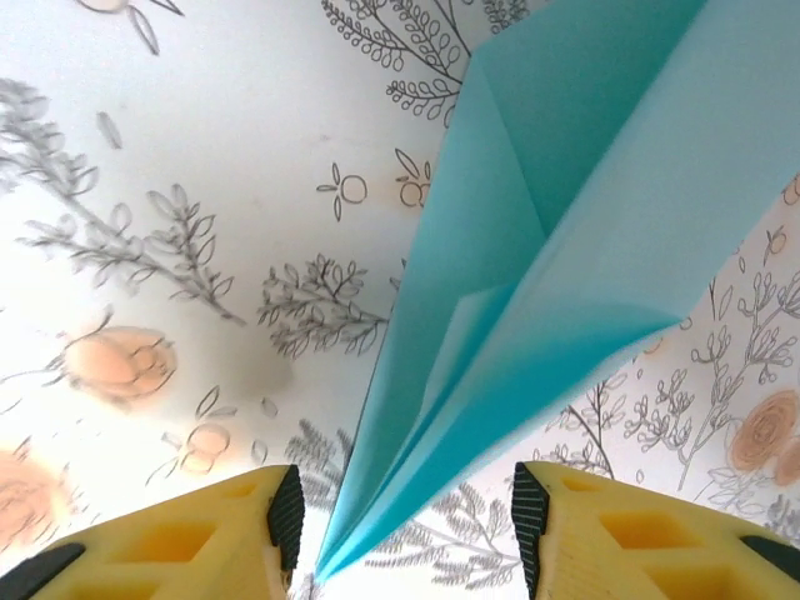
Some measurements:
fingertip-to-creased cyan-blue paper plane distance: 3.7in.
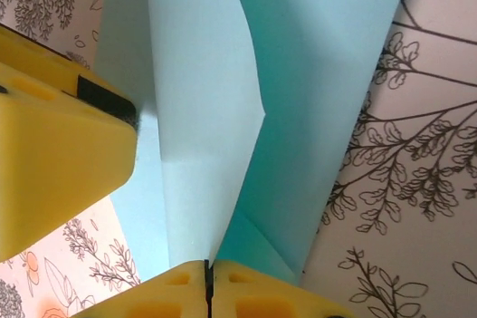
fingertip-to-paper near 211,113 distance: 1.7in.
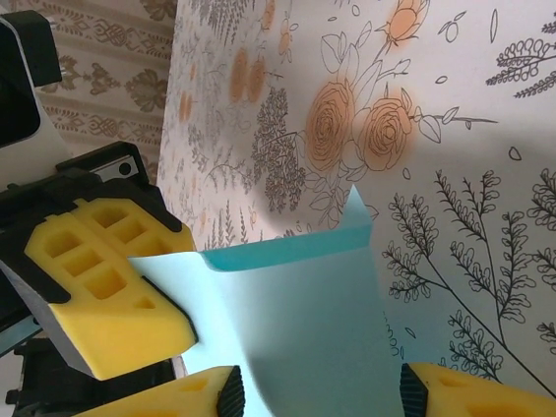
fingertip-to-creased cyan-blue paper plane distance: 0.8in.
